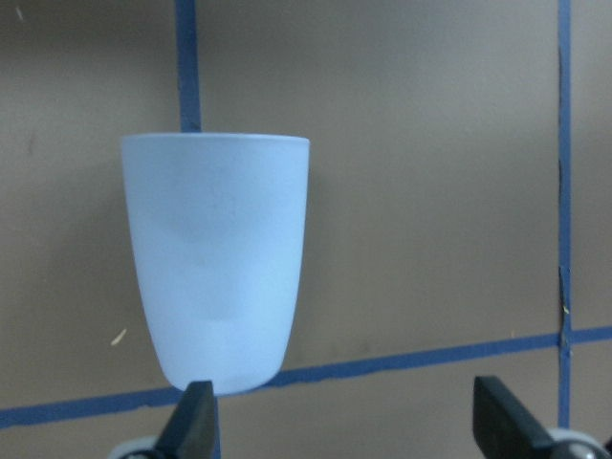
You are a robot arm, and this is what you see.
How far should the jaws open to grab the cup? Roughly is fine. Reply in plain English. Around 7 centimetres, I'd say.
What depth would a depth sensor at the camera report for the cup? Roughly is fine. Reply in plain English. Somewhere near 16 centimetres.
